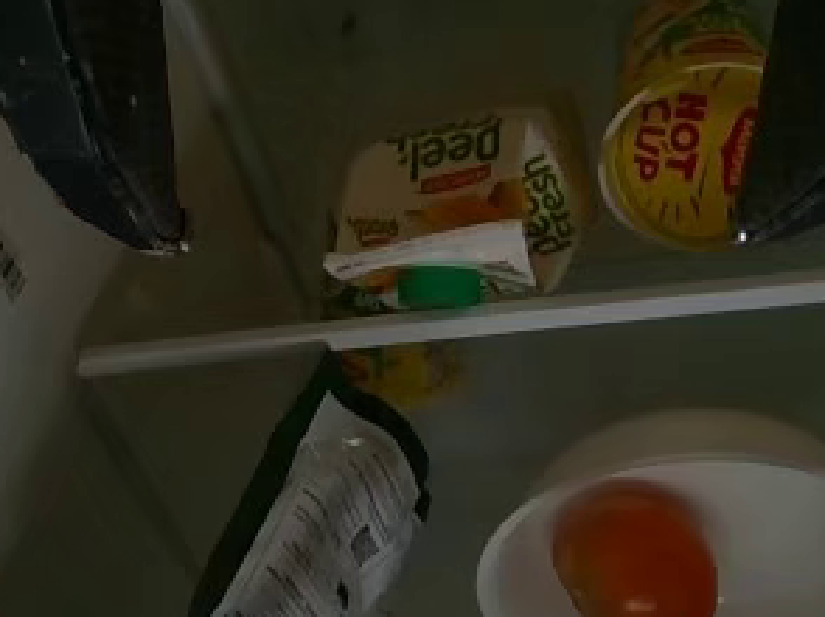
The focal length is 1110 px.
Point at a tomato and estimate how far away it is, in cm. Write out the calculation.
Pixel: (629, 551)
Edge pixels: (576, 602), (704, 538)
Span in the image = √((704 − 576)² + (602 − 538)²) = 143 px
Physical span ≈ 5.5 cm
Depth = focal length × physical span / span in the image = 1110 × 5.5 / 143 = 42.7 cm
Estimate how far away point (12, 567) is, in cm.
41.1
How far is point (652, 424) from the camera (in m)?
0.394
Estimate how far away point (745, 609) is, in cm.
45.0
